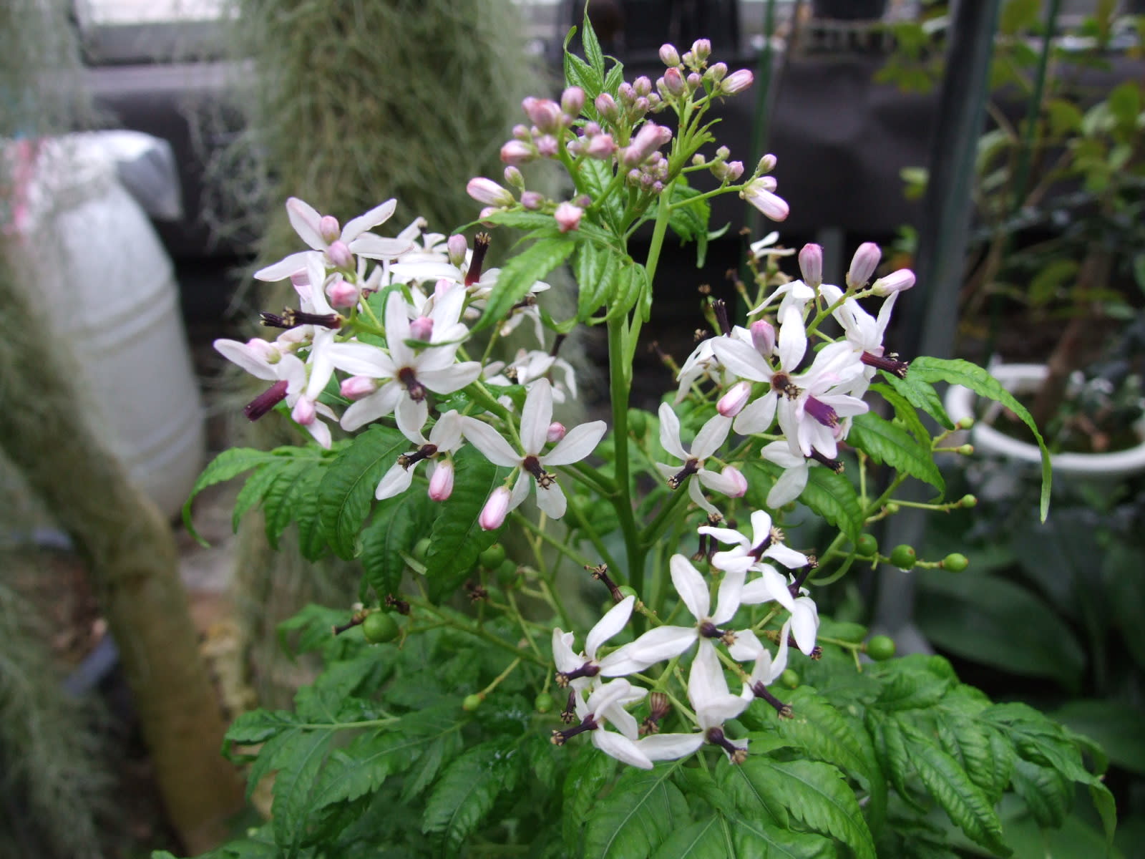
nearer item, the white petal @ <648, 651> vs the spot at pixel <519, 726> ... white petal @ <648, 651>
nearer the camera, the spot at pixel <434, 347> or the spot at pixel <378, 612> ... spot at pixel <434, 347>
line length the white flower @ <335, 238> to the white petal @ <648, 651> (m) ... 0.071
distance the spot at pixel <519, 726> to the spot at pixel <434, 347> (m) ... 0.069
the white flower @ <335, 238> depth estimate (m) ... 0.165
